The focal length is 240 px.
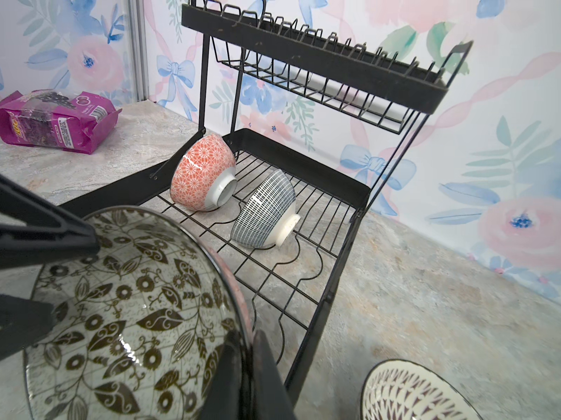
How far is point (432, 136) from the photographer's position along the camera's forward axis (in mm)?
478

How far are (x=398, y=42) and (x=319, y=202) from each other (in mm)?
292

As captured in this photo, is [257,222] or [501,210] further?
[501,210]

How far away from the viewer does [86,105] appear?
1.377 feet

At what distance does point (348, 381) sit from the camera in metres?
0.270

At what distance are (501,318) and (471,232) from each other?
15.2cm

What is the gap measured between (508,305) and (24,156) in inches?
34.34

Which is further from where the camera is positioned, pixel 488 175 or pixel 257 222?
pixel 488 175

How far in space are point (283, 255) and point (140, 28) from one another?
27.37 inches

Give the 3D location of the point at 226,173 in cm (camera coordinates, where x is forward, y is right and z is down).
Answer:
(32.8, -7.9, -4.9)

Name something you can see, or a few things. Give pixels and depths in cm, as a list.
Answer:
- table (437, 309): 39.6 cm

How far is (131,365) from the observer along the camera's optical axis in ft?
0.409

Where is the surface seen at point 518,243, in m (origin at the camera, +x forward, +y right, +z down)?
(0.495, 0.428, 0.057)

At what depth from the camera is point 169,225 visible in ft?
0.355

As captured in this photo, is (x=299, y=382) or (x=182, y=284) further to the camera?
(x=299, y=382)

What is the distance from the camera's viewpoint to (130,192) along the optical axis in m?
0.301

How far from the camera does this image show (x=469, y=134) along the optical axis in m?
0.458

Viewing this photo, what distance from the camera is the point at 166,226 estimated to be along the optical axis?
0.112 m
